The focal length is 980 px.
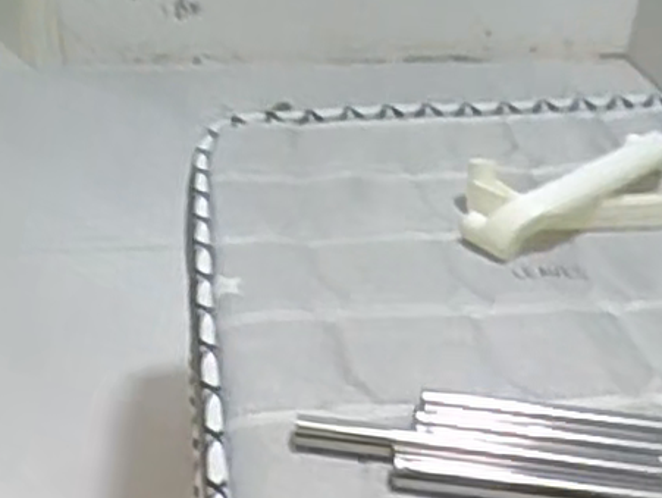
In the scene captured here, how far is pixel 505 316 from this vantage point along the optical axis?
82.8 centimetres

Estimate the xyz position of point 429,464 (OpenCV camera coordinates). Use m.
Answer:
(0.063, 0.140, 0.643)

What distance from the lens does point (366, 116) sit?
3.695ft

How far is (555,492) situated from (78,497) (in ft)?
2.179

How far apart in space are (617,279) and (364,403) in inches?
11.63

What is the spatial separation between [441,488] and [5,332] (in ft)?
3.533

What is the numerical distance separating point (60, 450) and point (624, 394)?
0.694 m

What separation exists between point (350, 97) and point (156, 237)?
104.4 cm

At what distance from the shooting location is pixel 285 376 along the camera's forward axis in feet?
2.381

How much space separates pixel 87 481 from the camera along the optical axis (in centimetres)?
113.7

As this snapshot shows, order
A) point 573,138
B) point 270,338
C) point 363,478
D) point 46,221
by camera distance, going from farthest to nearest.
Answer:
point 46,221, point 573,138, point 270,338, point 363,478

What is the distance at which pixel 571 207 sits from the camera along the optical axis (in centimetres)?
92.0

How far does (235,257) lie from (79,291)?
0.800m

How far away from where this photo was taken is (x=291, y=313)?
0.792 meters

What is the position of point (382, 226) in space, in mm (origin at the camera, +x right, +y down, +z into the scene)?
(48, -21, 929)

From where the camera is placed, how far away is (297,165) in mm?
1022

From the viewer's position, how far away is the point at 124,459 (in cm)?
116.1

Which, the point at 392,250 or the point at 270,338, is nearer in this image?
the point at 270,338

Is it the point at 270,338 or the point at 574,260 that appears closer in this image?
the point at 270,338

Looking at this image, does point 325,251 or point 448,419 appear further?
point 325,251

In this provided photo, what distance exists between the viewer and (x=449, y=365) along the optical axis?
75.8 cm

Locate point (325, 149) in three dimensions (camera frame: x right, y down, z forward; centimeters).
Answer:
(-0.7, -10.7, 105.6)

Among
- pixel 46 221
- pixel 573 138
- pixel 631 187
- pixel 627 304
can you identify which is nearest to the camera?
pixel 627 304
